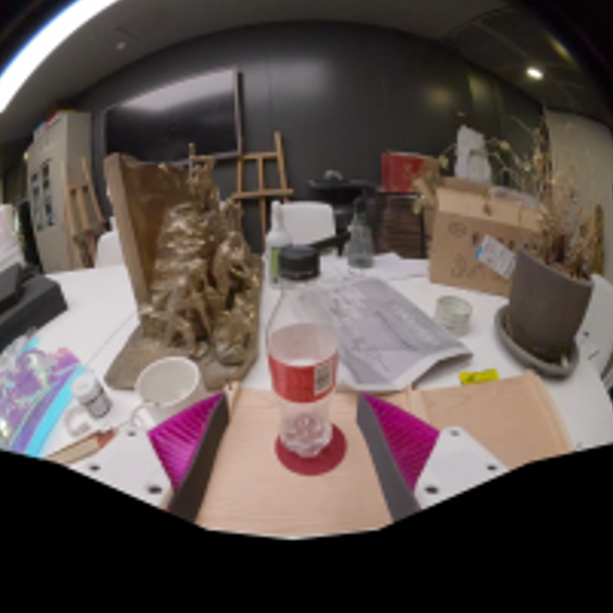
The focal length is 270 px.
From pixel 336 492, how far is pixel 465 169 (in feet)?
7.38

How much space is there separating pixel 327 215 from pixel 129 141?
2.07 m

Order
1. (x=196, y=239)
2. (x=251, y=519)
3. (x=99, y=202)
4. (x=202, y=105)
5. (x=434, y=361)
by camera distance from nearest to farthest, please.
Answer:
(x=251, y=519) < (x=434, y=361) < (x=196, y=239) < (x=202, y=105) < (x=99, y=202)

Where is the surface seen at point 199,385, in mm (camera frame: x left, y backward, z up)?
(129, -296, -97)

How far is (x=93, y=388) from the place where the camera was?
29.5cm

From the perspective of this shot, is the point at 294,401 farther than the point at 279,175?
No

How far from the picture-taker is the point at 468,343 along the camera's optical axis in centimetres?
47.0

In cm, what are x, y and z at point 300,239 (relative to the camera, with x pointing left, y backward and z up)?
(3.6, -163.1, 41.9)

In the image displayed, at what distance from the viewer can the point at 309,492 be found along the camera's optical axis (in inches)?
9.73

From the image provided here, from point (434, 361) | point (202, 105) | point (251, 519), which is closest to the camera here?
point (251, 519)

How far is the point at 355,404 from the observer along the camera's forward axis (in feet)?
1.20

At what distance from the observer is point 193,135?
1789mm

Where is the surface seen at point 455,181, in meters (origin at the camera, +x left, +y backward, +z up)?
(-0.478, -0.674, 0.388)

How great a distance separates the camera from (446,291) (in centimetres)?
68.1

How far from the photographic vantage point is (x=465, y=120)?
1.73m

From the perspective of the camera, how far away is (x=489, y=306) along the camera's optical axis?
1.944 feet

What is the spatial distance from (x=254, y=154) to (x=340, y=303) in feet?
6.25

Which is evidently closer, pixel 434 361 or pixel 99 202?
pixel 434 361

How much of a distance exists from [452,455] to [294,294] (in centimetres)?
15.1

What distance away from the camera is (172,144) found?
71.10 inches

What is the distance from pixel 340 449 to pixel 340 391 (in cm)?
10.4

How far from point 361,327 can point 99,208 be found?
2.95 metres

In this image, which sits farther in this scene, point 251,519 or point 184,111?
point 184,111
